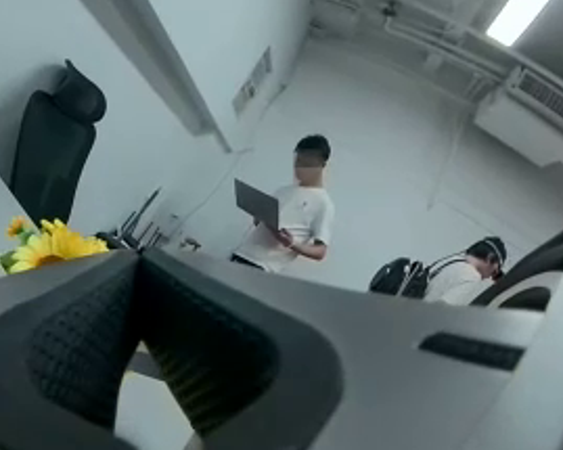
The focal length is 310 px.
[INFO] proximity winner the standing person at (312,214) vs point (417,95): The standing person at (312,214)
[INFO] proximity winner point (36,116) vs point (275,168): Point (36,116)
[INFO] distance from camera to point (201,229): 2.85 m
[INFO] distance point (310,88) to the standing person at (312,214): 1.63 m
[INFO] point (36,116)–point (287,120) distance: 2.53 m
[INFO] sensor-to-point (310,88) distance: 3.01 m
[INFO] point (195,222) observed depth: 2.85 m
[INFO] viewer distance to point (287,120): 3.00 m
